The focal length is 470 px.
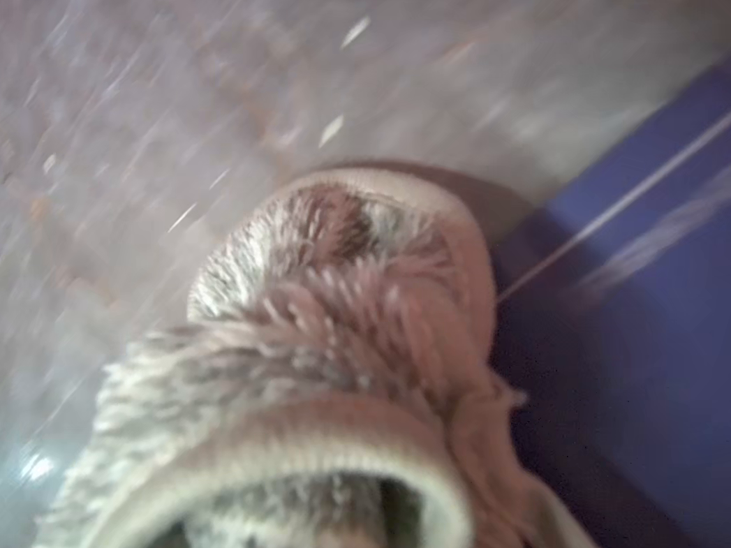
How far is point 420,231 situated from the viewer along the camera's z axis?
10.1 centimetres

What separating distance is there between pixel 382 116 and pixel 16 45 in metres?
0.222

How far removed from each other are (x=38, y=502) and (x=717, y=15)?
23.3cm

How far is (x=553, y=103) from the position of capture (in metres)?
0.117

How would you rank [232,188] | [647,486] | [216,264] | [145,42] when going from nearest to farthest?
[647,486] < [216,264] < [232,188] < [145,42]

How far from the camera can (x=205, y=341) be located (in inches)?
2.71

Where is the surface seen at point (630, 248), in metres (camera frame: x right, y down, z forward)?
(0.053, -0.005, 0.101)

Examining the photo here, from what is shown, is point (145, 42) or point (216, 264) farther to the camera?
point (145, 42)

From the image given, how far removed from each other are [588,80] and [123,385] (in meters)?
0.115

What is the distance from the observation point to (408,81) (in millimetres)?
133

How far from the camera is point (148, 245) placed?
161mm

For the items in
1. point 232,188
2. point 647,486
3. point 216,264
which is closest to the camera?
point 647,486

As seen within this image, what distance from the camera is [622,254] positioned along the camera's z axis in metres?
0.101

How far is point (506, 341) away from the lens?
10.7 centimetres

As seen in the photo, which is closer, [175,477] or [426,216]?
[175,477]

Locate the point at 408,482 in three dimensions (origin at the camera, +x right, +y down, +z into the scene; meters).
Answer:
(0.006, 0.027, 0.066)

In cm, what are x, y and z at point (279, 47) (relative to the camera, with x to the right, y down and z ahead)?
(-2.9, -7.1, 15.6)

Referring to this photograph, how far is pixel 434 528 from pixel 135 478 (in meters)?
0.043

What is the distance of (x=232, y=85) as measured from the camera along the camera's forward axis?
16.1 cm

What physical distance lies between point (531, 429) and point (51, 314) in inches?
6.87

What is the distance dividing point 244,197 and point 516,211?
82 millimetres

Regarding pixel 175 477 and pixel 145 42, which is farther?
pixel 145 42

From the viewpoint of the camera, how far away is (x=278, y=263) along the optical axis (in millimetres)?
102
